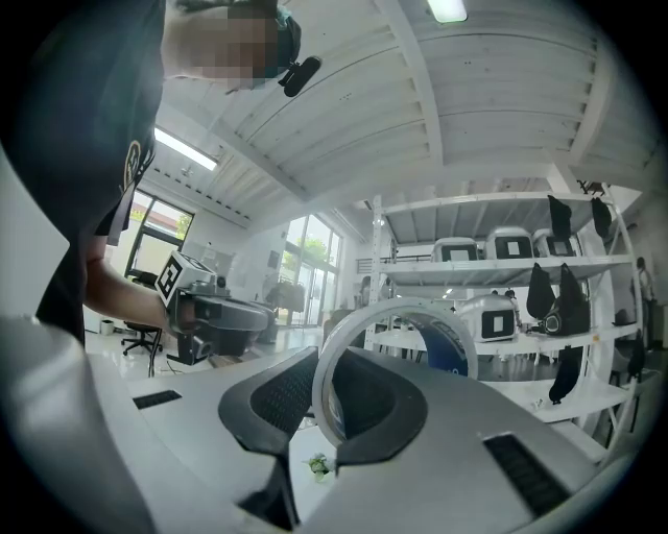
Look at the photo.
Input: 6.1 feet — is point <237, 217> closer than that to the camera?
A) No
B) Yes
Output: A)
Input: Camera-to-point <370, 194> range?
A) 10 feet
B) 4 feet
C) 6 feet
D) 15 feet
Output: C)
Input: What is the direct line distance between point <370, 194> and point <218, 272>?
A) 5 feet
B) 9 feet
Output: B)
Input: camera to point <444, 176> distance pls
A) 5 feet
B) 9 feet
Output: A)
